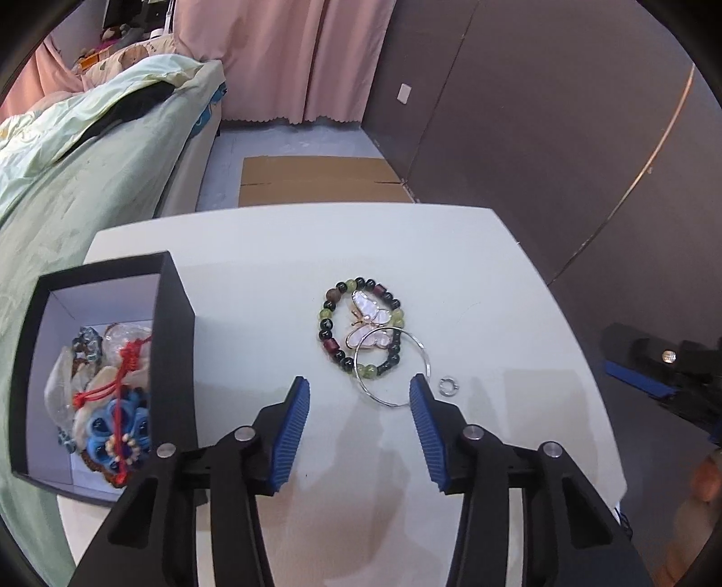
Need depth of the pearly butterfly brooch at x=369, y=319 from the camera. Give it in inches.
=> 7.2
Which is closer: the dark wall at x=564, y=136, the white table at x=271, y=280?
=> white table
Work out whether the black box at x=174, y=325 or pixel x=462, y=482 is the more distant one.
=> black box at x=174, y=325
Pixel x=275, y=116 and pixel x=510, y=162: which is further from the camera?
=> pixel x=275, y=116
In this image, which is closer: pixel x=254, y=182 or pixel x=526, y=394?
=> pixel x=526, y=394
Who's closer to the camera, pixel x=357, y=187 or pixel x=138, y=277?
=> pixel x=138, y=277
